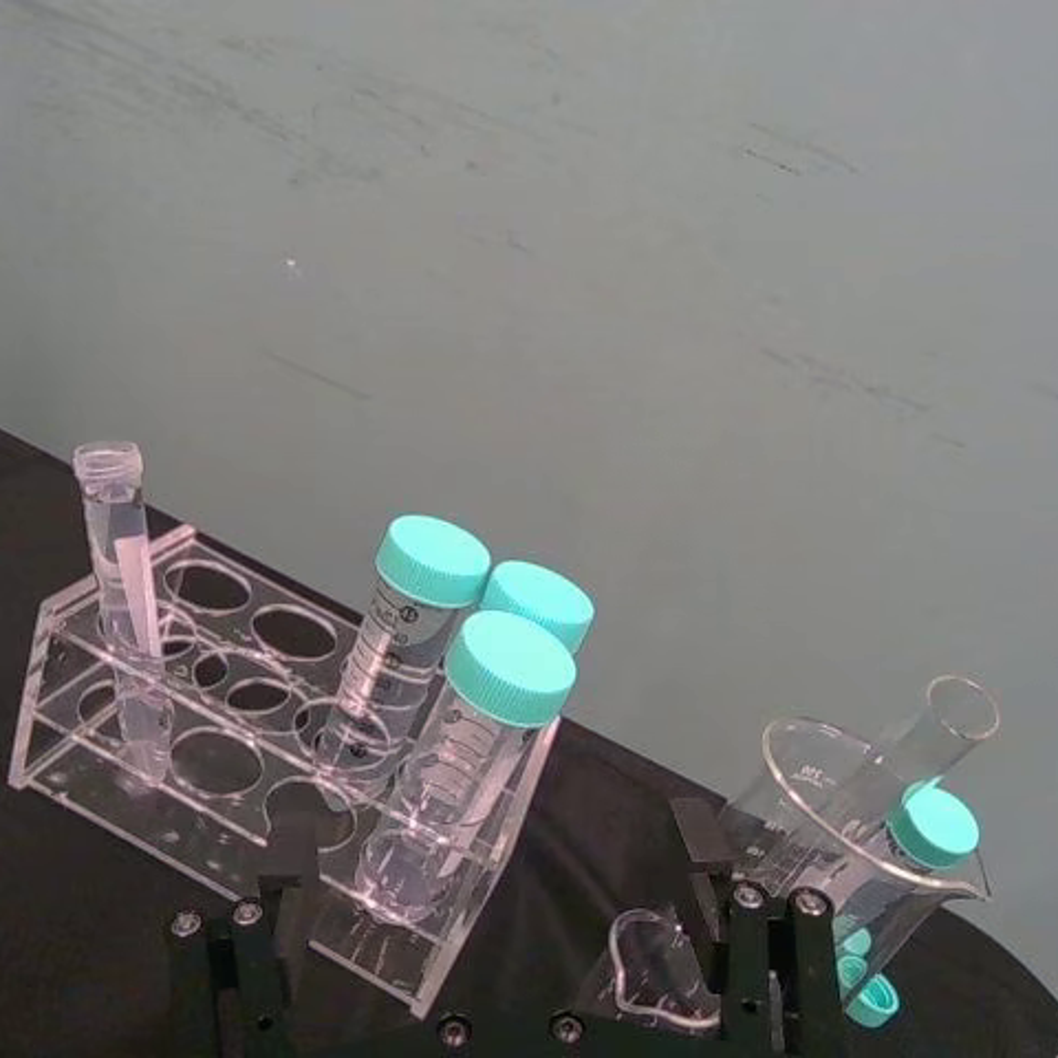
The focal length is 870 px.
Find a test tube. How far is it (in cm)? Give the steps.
Position in the image: (106, 463)
Opposite edges: (100, 617), (155, 608)
Apparent span = sqrt((155 - 100)**2 + (617 - 608)**2) = 56 px
True span ~ 1.6 cm
Distance from the camera = focal length * true span / apparent span = 870 * 1.6 / 56 = 24.9 cm
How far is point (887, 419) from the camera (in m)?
0.650
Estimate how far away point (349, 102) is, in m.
0.695
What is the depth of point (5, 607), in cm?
36.6
